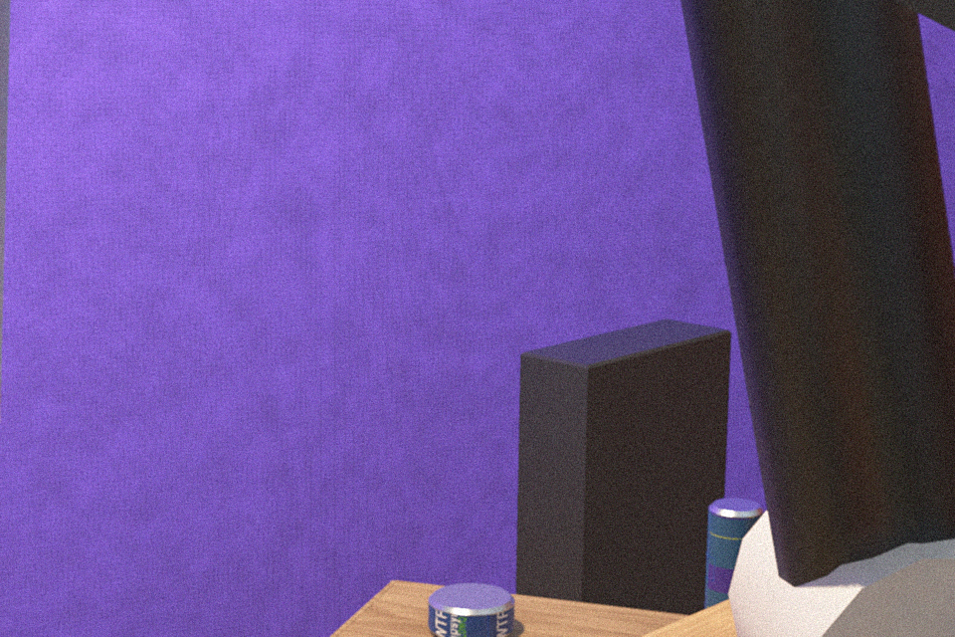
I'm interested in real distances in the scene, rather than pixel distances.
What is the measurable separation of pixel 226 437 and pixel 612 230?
0.769 m

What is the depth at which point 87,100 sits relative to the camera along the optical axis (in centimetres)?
298.1

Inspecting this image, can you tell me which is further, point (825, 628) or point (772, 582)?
point (772, 582)

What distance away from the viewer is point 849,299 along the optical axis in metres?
0.698

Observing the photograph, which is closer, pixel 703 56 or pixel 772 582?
pixel 703 56

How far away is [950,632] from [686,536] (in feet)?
6.920

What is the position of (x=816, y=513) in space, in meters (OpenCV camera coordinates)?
(0.123, 0.071, 0.724)

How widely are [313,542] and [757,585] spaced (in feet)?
8.381

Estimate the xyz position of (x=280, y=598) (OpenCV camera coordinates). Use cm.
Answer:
(-32.6, 46.3, 328.6)

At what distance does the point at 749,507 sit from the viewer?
1.919m

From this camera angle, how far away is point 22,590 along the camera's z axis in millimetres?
3078

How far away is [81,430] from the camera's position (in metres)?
3.073

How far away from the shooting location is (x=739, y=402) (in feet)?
11.962

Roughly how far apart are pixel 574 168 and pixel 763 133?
270.8 cm

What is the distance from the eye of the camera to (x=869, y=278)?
696 mm

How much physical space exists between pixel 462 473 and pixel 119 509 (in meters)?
0.603

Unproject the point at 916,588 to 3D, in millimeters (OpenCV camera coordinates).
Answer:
(155, 95, 702)

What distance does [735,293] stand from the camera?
2.403ft

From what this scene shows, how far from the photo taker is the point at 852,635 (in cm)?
70.4
